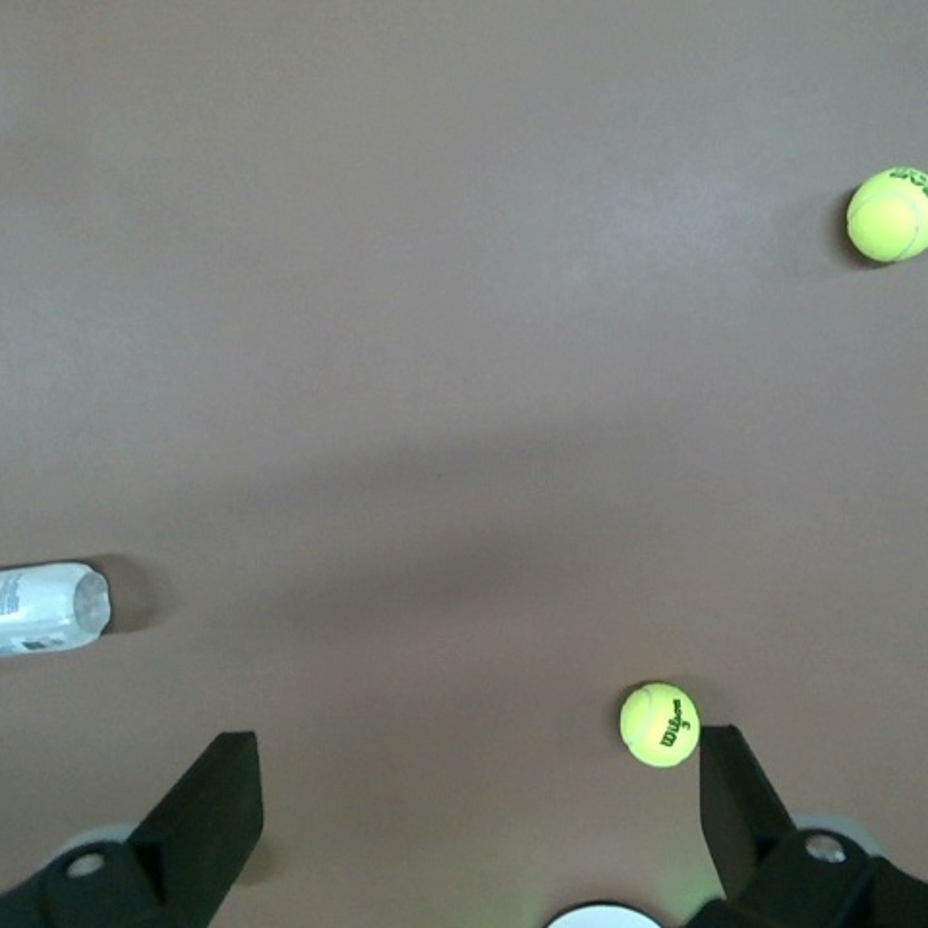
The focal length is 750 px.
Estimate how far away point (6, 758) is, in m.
0.733
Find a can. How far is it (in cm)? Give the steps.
Location: (4, 609)
Endpoints: (2, 569), (12, 653)
Apparent span = √((12 - 2)² + (653 - 569)²) = 85 px
True span ≈ 7.5 cm
Distance = focal length × true span / apparent span = 750 × 7.5 / 85 = 66.2 cm
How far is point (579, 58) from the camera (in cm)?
57.6
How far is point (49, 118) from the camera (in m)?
0.606
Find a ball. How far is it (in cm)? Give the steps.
Location: (660, 725)
Endpoints: (659, 681), (659, 768)
Apparent span = 768 - 681 = 87 px
True span ≈ 7.1 cm
Distance = focal length × true span / apparent span = 750 × 7.1 / 87 = 61.2 cm
